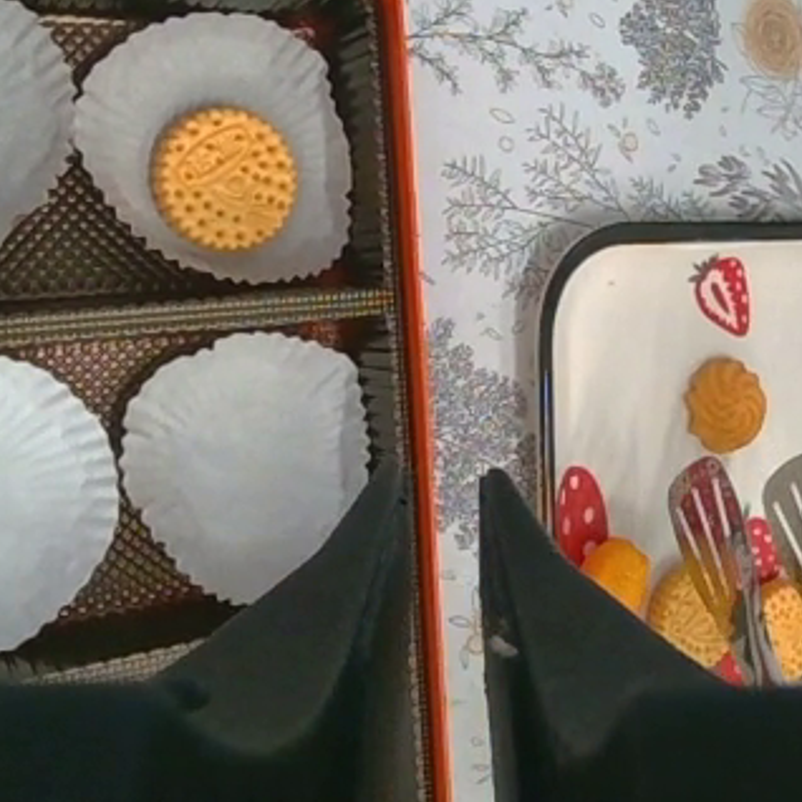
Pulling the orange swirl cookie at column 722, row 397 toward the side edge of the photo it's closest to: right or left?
right
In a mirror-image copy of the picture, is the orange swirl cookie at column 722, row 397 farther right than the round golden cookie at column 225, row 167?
no
